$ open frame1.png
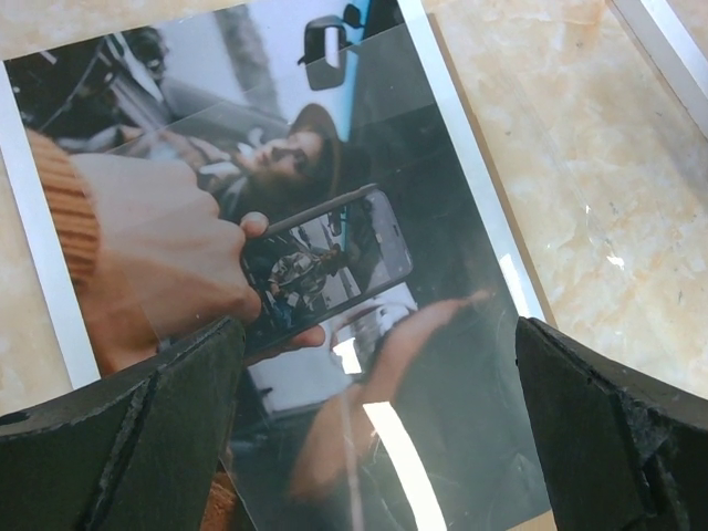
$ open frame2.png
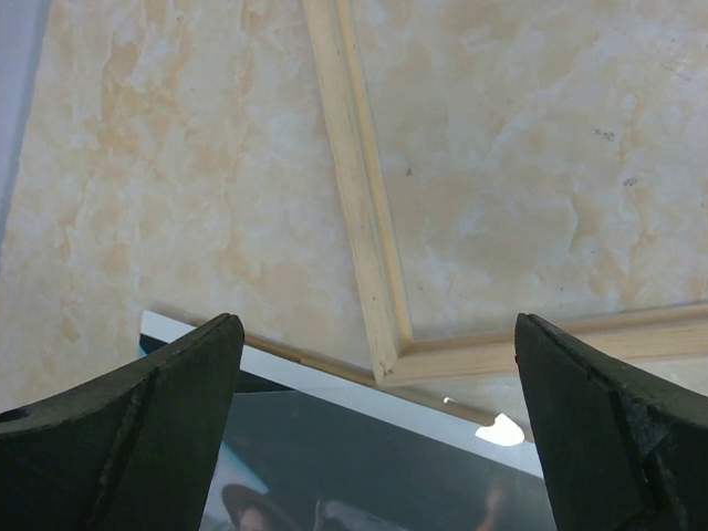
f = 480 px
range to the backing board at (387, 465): 27.3 cm
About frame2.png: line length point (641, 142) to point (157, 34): 30.1 cm
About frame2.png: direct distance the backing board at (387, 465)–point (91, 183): 28.4 cm
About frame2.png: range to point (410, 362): 26.5 cm
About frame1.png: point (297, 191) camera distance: 32.3 cm
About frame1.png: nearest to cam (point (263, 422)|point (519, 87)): point (263, 422)
